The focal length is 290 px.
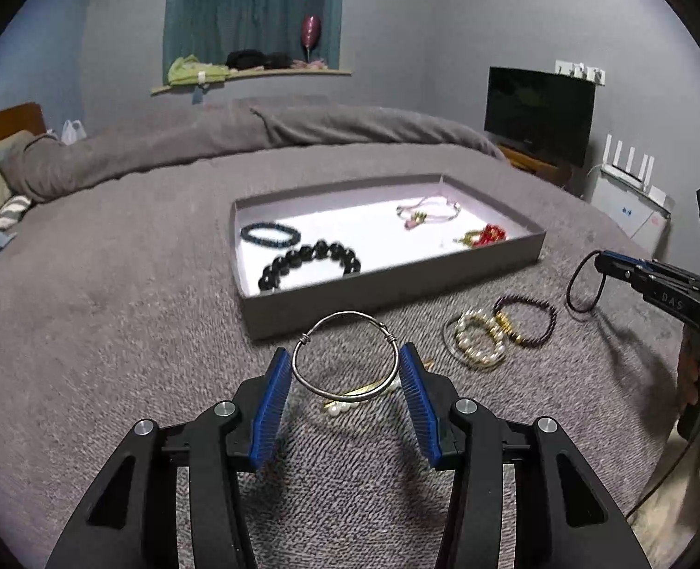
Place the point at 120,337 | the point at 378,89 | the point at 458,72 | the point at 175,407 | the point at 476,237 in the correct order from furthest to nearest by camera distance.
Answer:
the point at 378,89 > the point at 458,72 > the point at 476,237 > the point at 120,337 > the point at 175,407

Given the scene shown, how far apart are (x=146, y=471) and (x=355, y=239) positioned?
26.6 cm

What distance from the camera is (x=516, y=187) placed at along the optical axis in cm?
48.6

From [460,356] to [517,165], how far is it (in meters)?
1.365

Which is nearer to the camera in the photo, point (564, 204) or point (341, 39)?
point (564, 204)

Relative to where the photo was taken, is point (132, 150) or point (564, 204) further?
point (132, 150)

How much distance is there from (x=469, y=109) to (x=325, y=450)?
2.309 meters

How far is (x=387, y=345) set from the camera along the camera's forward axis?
171mm

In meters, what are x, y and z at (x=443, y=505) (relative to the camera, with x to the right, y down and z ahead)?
(0.046, 0.107, 0.102)

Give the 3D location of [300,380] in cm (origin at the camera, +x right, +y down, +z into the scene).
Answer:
(-2.5, 4.9, 13.8)

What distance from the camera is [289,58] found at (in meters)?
1.996

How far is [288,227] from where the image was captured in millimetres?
299

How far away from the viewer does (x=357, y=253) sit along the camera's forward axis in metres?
0.266

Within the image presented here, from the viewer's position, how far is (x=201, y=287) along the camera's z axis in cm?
22.2

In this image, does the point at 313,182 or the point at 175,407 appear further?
the point at 313,182

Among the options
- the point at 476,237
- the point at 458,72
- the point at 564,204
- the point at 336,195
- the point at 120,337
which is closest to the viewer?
the point at 120,337

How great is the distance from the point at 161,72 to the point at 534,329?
256.0 cm

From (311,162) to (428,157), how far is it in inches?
11.44

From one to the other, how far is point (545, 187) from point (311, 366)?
25.76 inches

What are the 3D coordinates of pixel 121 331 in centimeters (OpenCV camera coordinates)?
(-18.3, 3.8, 17.2)

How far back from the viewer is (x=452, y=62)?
166.4 centimetres

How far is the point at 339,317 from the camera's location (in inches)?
7.47

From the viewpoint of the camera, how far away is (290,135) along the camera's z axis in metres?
0.683
